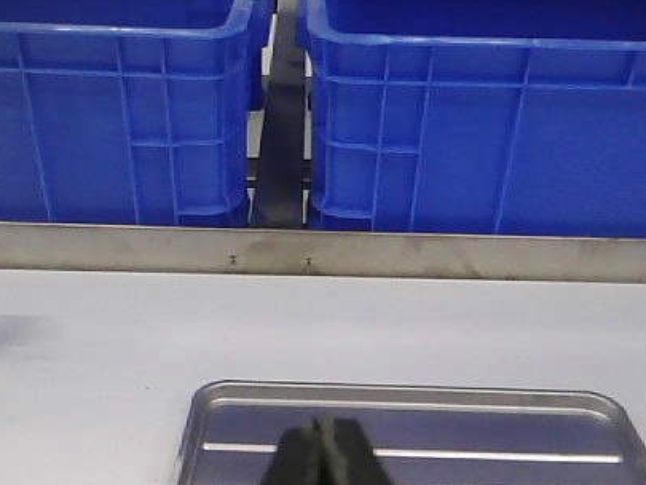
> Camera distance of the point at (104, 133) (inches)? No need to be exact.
I'd estimate 22 inches.
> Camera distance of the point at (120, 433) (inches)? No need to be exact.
The camera is 16 inches from the point at (120, 433).
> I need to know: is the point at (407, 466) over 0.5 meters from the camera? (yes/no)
no
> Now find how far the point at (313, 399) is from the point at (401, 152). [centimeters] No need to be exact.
roughly 20 centimeters
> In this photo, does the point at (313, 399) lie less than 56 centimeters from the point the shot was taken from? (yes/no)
yes
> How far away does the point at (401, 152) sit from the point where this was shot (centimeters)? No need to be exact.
Approximately 56 centimeters.
